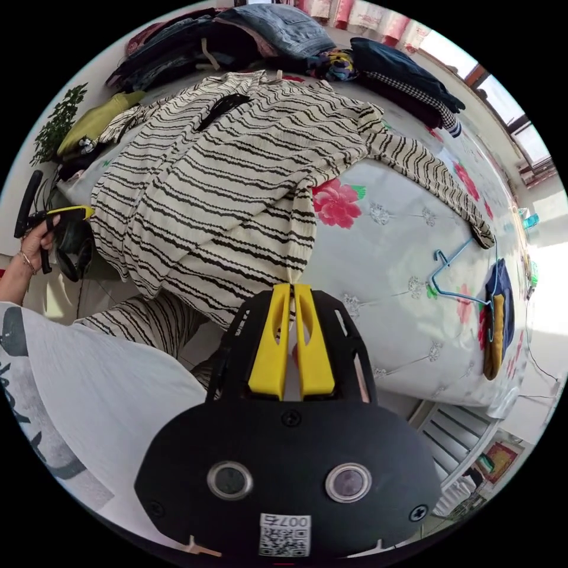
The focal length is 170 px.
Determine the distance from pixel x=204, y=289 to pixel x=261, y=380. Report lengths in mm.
145 millimeters

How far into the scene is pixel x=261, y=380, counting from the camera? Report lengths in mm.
The depth is 61 millimeters.

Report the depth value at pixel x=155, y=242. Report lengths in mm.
It's roughly 162 millimeters from the lens.

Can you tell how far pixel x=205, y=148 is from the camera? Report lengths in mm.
168 millimeters.

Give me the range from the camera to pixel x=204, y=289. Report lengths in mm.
Roughly 175 millimeters.

